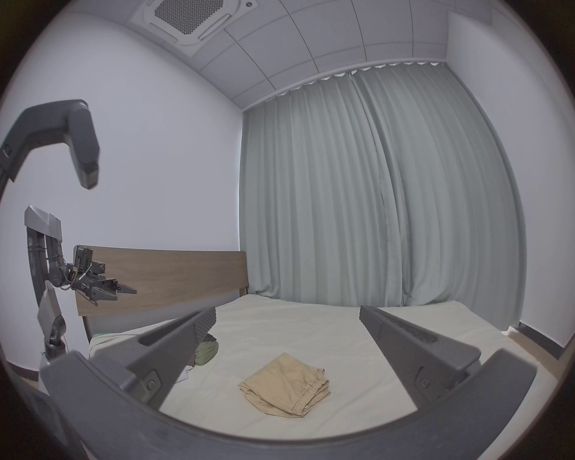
The point at (272, 302) lies at roughly 137 cm from the camera.
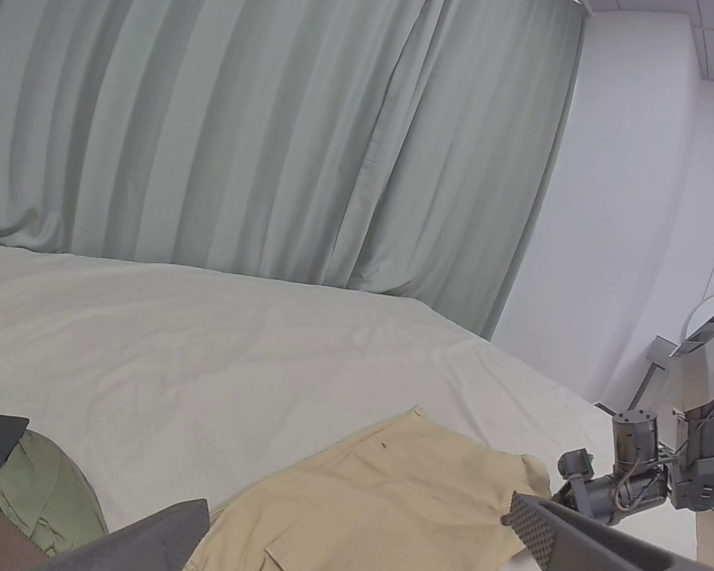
The point at (614, 233) lies at roughly 174 cm from the camera.
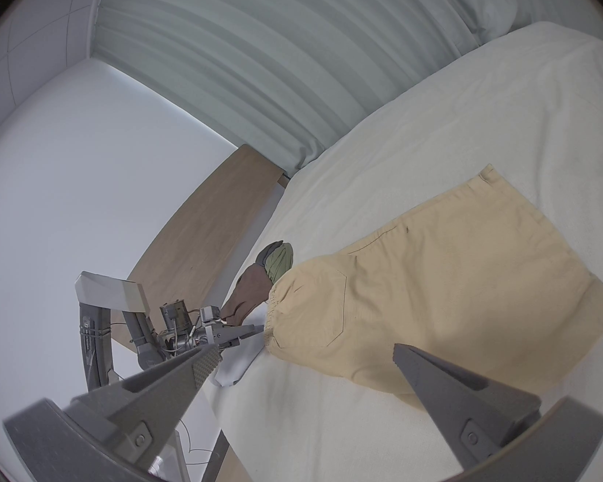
The point at (287, 103) lies at roughly 105 cm from the camera.
